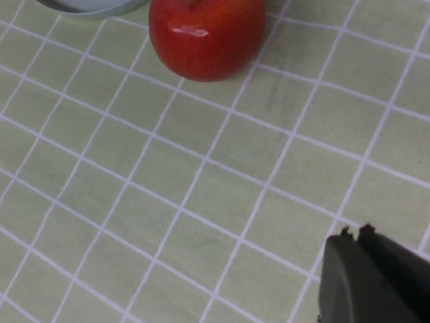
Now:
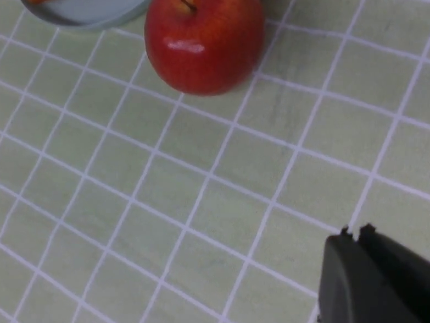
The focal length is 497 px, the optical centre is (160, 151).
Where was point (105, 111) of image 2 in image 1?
[104, 96]
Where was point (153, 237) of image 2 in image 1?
[148, 218]
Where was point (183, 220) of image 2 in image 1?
[178, 201]
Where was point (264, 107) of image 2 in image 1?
[261, 94]
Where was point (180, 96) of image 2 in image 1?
[180, 83]
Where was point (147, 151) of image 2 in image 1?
[145, 135]
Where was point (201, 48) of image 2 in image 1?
[205, 32]
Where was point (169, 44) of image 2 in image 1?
[174, 29]
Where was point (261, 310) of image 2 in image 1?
[252, 288]
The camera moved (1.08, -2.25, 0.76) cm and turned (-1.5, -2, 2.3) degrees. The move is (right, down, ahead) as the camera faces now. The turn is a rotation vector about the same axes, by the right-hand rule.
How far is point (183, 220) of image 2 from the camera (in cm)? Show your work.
Match in image 1: (178, 201)
Lens distortion: small
Without the rotation = (178, 201) rotated by (1.5, 2, -2.3) degrees = (197, 187)
Disparity in y = 187 − 220 = -33 px
Pixels from centre = 187 − 151 = 36 px
Depth = (focal length × move down − pixels from centre × move ahead) / disparity = (497 × (-2.25) − 36 × 0.76) / (-33) = (-1118.25 − 27.36) / (-33) = -1145.61 / (-33) = 34.7 cm
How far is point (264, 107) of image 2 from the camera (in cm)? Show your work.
Match in image 1: (261, 94)
Lens distortion: small
Without the rotation = (261, 94) rotated by (1.5, 2, -2.3) degrees = (277, 76)
Disparity in y = 76 − 107 = -31 px
Pixels from centre = 76 − 151 = -75 px
Depth = (focal length × move down − pixels from centre × move ahead) / disparity = (497 × (-2.25) − (-75) × 0.76) / (-31) = (-1118.25 − (-57)) / (-31) = -1061.25 / (-31) = 34.2 cm
